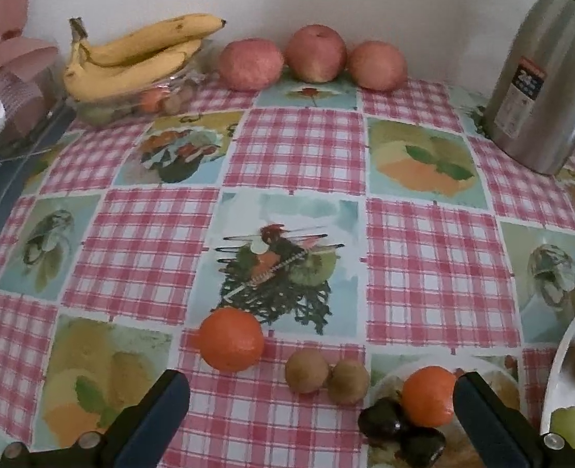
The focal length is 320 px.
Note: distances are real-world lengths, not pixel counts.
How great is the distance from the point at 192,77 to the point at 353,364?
1.113 feet

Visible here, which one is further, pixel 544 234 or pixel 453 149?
pixel 453 149

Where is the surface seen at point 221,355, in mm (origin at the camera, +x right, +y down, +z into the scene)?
(-37, 65, 161)

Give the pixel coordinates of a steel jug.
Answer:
(567, 70)

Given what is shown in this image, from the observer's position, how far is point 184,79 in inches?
12.44

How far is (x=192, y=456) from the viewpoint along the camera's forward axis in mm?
151

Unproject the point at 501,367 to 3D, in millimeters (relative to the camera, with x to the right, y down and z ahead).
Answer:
(147, 88, 169)

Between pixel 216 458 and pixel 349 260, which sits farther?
pixel 349 260

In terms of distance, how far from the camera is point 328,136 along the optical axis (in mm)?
301

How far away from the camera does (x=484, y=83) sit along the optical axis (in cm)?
36.9

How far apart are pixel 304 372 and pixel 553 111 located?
1.127 feet

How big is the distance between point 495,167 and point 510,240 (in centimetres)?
9.5

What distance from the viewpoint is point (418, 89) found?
0.369m

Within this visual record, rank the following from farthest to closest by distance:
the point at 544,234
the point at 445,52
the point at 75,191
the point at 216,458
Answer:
1. the point at 445,52
2. the point at 75,191
3. the point at 544,234
4. the point at 216,458

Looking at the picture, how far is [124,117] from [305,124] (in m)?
0.241

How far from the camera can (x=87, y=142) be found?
33.7 cm

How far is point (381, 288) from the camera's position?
0.209 m

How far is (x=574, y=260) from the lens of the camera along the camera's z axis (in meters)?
0.213
